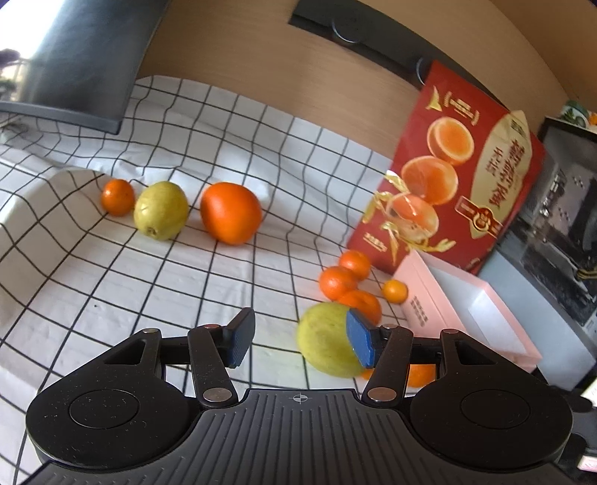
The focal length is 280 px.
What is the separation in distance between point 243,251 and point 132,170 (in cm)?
19.5

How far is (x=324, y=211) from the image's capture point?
434 mm

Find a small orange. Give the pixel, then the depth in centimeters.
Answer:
[118,197], 26.3 centimeters

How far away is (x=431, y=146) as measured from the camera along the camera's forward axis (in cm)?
36.1

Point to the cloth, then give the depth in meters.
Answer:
(112, 299), 0.191 meters

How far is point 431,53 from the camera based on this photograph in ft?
1.117

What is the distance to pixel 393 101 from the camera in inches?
15.79

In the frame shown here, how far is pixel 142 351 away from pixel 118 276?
0.572 feet

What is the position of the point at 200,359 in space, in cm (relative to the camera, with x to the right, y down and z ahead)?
(-2.9, 3.4, 7.5)

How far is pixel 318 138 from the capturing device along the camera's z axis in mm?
420

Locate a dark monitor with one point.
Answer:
(78, 63)

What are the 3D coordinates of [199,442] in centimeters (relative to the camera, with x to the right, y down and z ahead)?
(-2.0, 3.9, 4.3)

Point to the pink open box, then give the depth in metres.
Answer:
[429,299], 0.316 metres

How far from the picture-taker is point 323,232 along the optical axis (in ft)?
1.435

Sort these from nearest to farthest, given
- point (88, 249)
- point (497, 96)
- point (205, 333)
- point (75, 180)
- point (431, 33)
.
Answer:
point (205, 333), point (88, 249), point (75, 180), point (431, 33), point (497, 96)

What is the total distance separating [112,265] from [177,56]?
0.331 m

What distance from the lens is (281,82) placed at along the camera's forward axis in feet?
1.233

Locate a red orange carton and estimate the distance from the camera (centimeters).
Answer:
[452,172], 36.4 centimeters

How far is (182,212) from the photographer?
276 mm

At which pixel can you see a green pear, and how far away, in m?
(327, 341), 0.199 m

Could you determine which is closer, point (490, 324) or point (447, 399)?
point (447, 399)

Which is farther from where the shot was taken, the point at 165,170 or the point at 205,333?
the point at 165,170

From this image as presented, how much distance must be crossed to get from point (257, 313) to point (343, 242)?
24.4 centimetres
